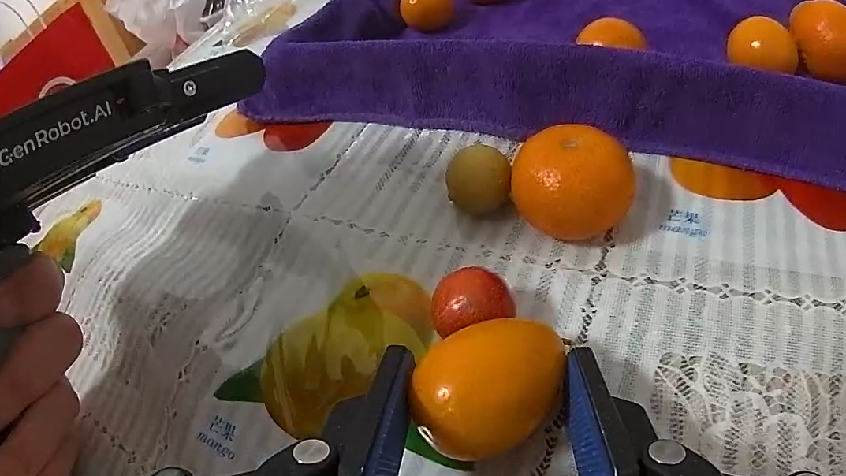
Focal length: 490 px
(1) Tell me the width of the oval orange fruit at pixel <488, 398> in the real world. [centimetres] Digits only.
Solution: 4.0
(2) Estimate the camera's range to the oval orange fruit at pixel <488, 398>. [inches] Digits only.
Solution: 4.0
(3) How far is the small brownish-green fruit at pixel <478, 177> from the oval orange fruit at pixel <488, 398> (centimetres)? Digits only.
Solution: 8.1
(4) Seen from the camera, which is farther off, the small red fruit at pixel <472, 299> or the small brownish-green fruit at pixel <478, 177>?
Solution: small brownish-green fruit
